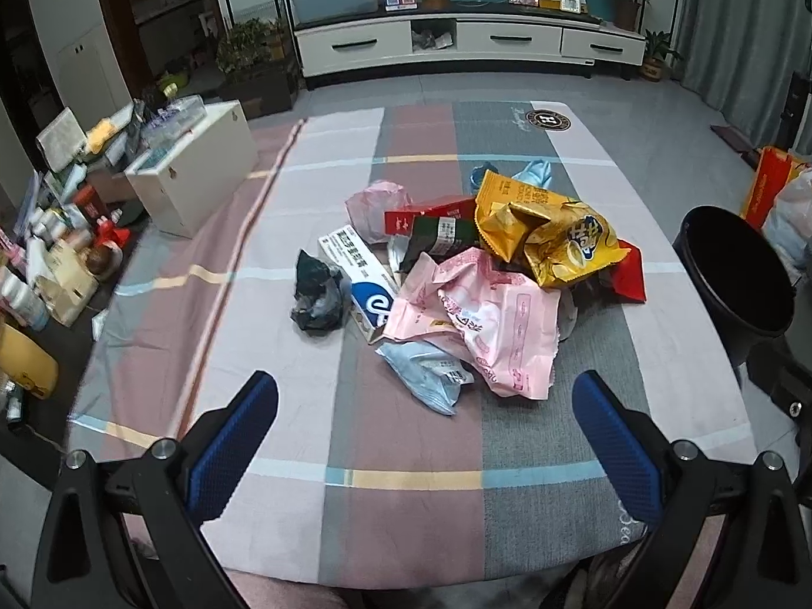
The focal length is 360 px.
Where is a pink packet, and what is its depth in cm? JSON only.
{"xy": [497, 330], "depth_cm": 24.9}
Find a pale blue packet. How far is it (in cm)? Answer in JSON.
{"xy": [427, 371], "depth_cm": 27.8}
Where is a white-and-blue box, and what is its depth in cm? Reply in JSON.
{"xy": [359, 283], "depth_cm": 34.1}
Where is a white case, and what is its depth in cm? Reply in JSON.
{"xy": [186, 177], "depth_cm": 39.4}
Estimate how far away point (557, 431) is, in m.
0.262
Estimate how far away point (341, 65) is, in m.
1.691
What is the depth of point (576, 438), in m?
0.256
